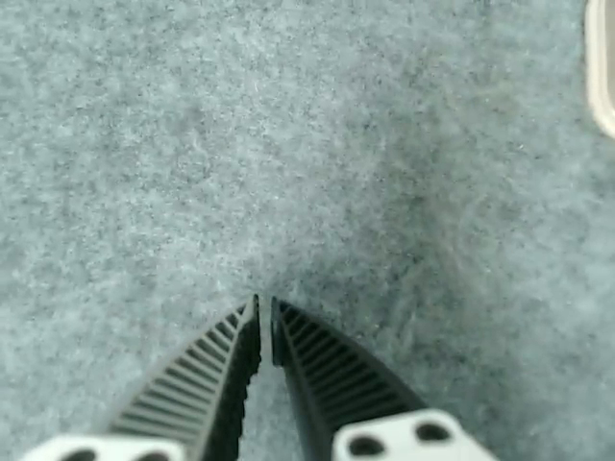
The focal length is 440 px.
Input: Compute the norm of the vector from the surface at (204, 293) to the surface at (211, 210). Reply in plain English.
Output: The direct distance between the surface at (204, 293) and the surface at (211, 210) works out to 2.9 cm.
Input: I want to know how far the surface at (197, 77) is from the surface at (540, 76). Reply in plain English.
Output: The straight-line distance between the surface at (197, 77) and the surface at (540, 76) is 12.6 cm.
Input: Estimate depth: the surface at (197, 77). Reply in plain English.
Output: The z-distance from the camera to the surface at (197, 77) is 15.6 cm.
